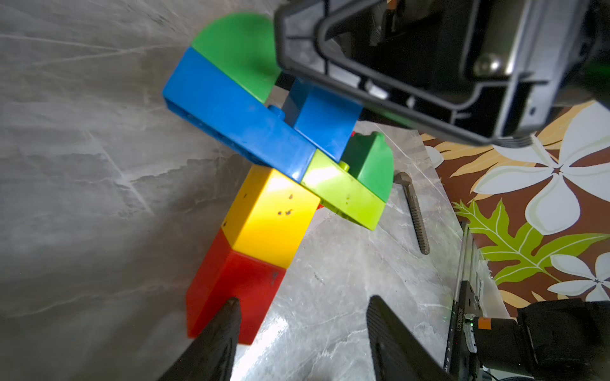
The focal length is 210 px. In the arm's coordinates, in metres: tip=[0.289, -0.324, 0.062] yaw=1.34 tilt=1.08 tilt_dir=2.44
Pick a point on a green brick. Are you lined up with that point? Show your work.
Green brick: pixel (236, 43)
Spot straight below the gripper: (245, 305)
Gap right in the image ≈ -0.055 m
Gap up in the image ≈ 0.087 m
Image right, in the arm's axes = (cos(yaw), sin(yaw)) = (cos(1.34), sin(1.34)) = (0.229, 0.973)
Image up, in the arm's axes = (-sin(yaw), cos(yaw)) = (-0.973, 0.229)
Move = gap right × image right + gap up × image up = -0.055 × (0.229, 0.973) + 0.087 × (-0.973, 0.229) = (-0.097, -0.034) m
Goal = tip + move = (0.289, -0.324) + (-0.097, -0.034) = (0.192, -0.358) m
Distance to move = √((-0.097)² + (-0.034)²) = 0.103 m
Lined up (within 0.02 m)? 0.103 ≥ 0.02, so no
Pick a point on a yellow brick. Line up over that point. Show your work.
Yellow brick: pixel (272, 210)
Spot straight below the gripper: (245, 305)
Gap right in the image ≈ -0.023 m (measured parallel to the ground, though from here the point appears right of the landing spot)
Gap up in the image ≈ 0.037 m
Image right, in the arm's axes = (cos(yaw), sin(yaw)) = (cos(1.34), sin(1.34)) = (0.229, 0.973)
Image up, in the arm's axes = (-sin(yaw), cos(yaw)) = (-0.973, 0.229)
Move = gap right × image right + gap up × image up = -0.023 × (0.229, 0.973) + 0.037 × (-0.973, 0.229) = (-0.041, -0.014) m
Goal = tip + move = (0.289, -0.324) + (-0.041, -0.014) = (0.248, -0.338) m
Distance to move = √((-0.041)² + (-0.014)²) = 0.043 m
Already lined up (within 0.02 m)? 0.043 ≥ 0.02, so no
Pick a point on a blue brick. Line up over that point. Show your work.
Blue brick: pixel (202, 94)
Spot straight below the gripper: (245, 305)
Gap right in the image ≈ -0.061 m
Gap up in the image ≈ 0.068 m
Image right, in the arm's axes = (cos(yaw), sin(yaw)) = (cos(1.34), sin(1.34)) = (0.229, 0.973)
Image up, in the arm's axes = (-sin(yaw), cos(yaw)) = (-0.973, 0.229)
Move = gap right × image right + gap up × image up = -0.061 × (0.229, 0.973) + 0.068 × (-0.973, 0.229) = (-0.080, -0.044) m
Goal = tip + move = (0.289, -0.324) + (-0.080, -0.044) = (0.209, -0.368) m
Distance to move = √((-0.080)² + (-0.044)²) = 0.091 m
Already lined up (within 0.02 m)? 0.091 ≥ 0.02, so no
